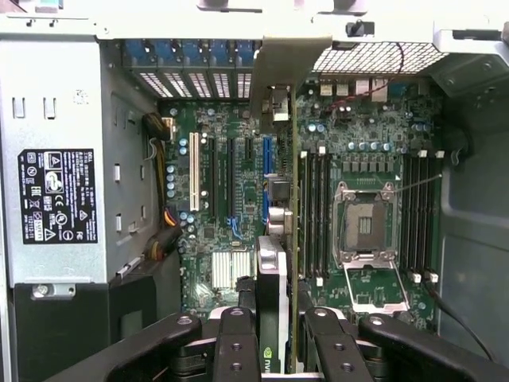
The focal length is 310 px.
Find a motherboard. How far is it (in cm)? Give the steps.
Location: (363, 146)
Endpoints: (166, 198), (437, 205)
Span in pixels = √((437 - 166)² + (205 - 198)²) = 271 px
Real span ≈ 31.7 cm
Depth = focal length · real span / span in pixels = 310 · 31.7 / 271 = 36.3 cm
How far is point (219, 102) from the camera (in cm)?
35.3
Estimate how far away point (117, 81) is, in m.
0.234
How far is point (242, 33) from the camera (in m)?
0.203
